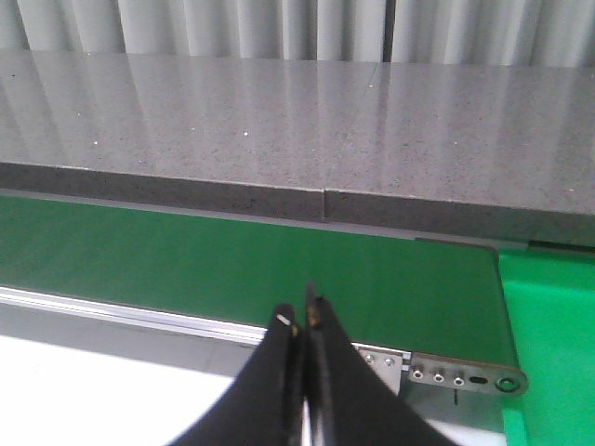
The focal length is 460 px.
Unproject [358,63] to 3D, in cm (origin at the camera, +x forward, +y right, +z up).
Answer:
(103.3, 14.4, 33.4)

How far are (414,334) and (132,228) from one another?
1.033ft

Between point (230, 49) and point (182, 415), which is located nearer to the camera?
point (182, 415)

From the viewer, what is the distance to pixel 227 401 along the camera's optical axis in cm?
7.3

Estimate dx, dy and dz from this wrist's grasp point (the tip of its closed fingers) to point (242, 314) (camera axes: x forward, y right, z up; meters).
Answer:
(0.269, -0.047, -0.054)

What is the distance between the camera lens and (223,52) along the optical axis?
3.689ft

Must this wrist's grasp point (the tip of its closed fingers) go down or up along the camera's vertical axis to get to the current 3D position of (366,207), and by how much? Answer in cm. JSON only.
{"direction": "up", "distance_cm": 3.7}

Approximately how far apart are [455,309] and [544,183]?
228 millimetres

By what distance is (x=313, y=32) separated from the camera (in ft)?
3.493

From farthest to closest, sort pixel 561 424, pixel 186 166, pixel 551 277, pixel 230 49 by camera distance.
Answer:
pixel 230 49
pixel 186 166
pixel 551 277
pixel 561 424

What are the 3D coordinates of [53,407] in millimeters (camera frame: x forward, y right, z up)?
(396, -207, -167)

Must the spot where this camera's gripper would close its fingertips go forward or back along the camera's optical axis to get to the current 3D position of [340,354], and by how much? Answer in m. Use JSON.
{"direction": "back", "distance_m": 0.030}

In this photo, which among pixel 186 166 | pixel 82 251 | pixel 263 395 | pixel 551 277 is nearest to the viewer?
pixel 263 395

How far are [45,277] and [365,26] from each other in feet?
2.779

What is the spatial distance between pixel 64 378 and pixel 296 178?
0.311 metres

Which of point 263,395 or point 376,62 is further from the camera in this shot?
point 376,62

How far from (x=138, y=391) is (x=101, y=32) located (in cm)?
105.2

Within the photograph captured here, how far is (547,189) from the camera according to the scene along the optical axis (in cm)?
50.7

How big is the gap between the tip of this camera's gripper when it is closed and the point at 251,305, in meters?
0.285

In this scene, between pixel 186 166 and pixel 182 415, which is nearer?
pixel 182 415

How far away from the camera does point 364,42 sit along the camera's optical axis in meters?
1.035

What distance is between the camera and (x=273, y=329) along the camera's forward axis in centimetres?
9.7

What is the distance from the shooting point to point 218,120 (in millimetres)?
728

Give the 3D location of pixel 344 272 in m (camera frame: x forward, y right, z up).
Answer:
(0.428, 0.047, -0.057)

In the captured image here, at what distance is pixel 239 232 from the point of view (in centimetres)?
48.6

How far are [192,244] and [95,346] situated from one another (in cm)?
13.5

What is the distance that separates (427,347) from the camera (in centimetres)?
35.1
